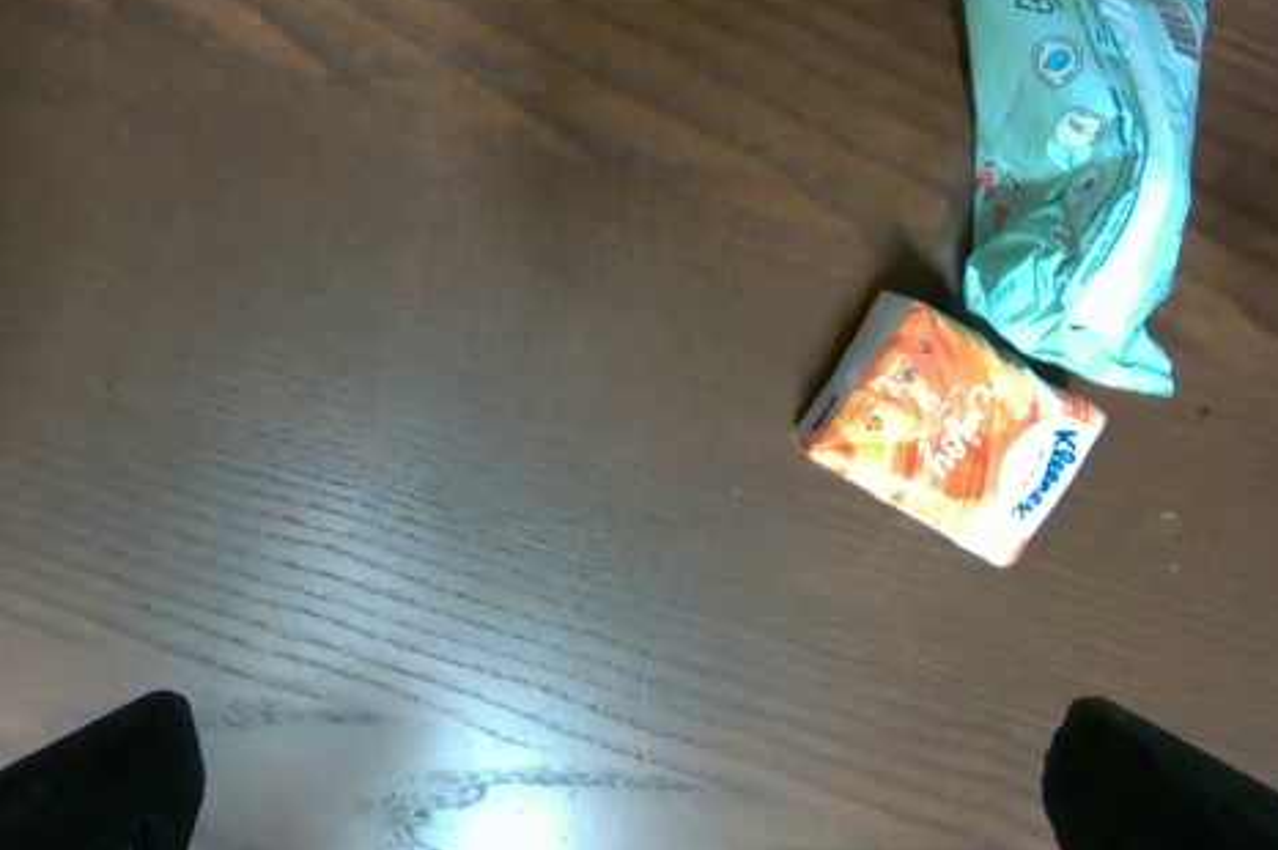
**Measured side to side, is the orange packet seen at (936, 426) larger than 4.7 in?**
no

